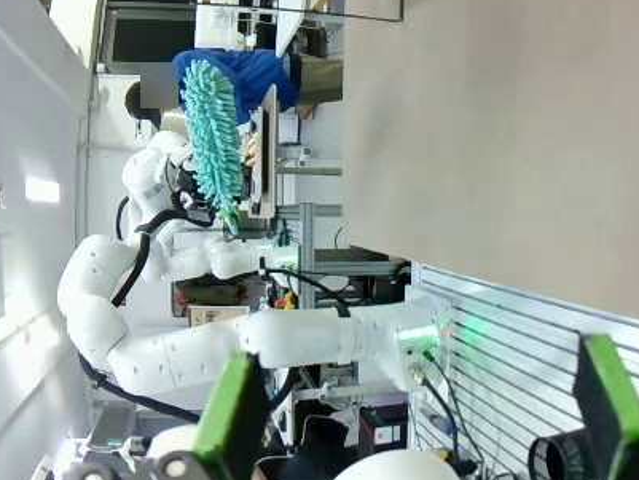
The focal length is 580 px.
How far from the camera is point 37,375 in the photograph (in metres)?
4.027

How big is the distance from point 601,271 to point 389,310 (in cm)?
70.5

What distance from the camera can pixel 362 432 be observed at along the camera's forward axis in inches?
98.44

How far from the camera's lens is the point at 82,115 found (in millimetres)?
5503

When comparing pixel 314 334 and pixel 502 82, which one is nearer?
pixel 502 82

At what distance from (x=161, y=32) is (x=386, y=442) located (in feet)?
16.080

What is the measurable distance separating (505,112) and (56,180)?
195.22 inches

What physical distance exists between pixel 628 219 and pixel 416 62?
0.524 meters

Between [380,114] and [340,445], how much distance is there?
209.6cm

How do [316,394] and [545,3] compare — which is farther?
[316,394]

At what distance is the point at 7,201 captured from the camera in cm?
357.9

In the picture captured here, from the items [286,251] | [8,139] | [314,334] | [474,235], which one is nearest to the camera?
[474,235]

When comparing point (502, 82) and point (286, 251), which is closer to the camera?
point (502, 82)

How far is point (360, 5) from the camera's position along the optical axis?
3.836 feet

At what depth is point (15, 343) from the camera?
359.3cm

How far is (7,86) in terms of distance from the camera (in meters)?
3.414

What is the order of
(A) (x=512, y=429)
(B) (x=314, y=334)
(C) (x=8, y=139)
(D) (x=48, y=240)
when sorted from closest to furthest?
(A) (x=512, y=429)
(B) (x=314, y=334)
(C) (x=8, y=139)
(D) (x=48, y=240)

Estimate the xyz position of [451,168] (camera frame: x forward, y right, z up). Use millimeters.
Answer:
(755, 177, 96)

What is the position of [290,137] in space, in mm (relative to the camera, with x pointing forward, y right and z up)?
(4965, -259, 884)

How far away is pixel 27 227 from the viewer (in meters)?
4.032

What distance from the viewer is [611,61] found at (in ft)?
1.412

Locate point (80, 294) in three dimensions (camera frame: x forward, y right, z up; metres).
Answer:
(1.050, -0.464, -0.109)

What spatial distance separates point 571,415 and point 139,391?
0.753 m
